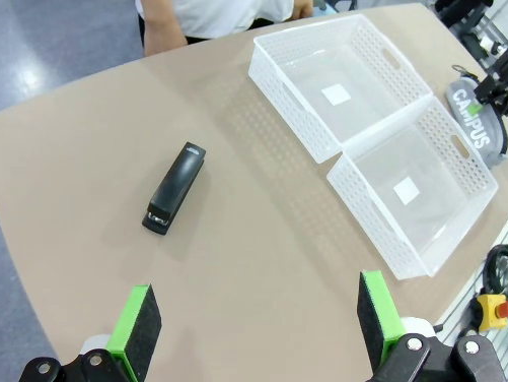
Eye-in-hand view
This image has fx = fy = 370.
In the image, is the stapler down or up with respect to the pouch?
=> down
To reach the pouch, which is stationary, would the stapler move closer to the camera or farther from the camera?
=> farther
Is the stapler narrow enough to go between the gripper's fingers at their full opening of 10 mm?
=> No
